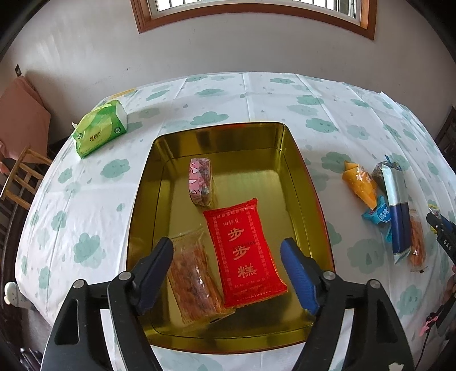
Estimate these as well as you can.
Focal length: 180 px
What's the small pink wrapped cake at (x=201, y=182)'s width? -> 1.0 inches.
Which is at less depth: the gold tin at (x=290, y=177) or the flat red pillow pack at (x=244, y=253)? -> The flat red pillow pack.
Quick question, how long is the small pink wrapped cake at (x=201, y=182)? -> 2.2 inches.
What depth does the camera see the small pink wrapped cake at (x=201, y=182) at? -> 7.4 inches.
